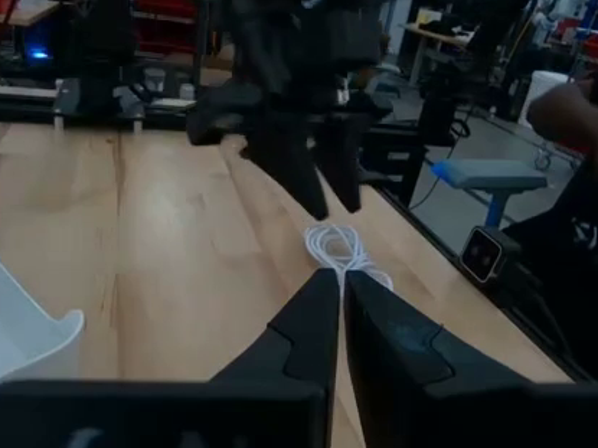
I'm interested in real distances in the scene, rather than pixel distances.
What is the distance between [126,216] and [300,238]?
0.607 feet

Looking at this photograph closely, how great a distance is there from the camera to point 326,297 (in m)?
0.089

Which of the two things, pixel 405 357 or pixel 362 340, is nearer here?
pixel 405 357

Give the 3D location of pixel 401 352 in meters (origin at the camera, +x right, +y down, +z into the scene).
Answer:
(0.015, 0.019, 0.069)

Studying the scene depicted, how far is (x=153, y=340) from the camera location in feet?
1.119

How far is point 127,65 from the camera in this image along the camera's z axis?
2.343 feet

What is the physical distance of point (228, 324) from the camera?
1.217 ft

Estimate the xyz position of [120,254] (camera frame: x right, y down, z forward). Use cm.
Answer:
(-16.3, 2.8, 42.8)

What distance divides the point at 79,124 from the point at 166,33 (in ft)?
9.875

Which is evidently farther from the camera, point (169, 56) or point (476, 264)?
point (169, 56)

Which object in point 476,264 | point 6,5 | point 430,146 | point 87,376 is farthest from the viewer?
point 6,5

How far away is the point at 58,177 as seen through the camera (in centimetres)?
54.1

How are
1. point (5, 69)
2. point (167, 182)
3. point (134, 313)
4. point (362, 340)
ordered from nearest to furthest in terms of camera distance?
point (362, 340), point (134, 313), point (167, 182), point (5, 69)

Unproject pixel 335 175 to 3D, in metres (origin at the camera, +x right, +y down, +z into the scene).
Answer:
(0.028, -0.039, 0.367)

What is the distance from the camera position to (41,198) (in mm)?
493

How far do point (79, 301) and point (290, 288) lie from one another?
17.5 centimetres

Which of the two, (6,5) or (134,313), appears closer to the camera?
(134,313)

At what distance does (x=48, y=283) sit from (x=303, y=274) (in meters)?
0.219

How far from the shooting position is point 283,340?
0.232 feet

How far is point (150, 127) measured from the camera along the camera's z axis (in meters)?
0.740

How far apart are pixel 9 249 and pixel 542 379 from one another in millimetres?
464

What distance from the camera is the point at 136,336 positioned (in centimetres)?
34.3

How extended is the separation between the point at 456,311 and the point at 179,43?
3.456 m
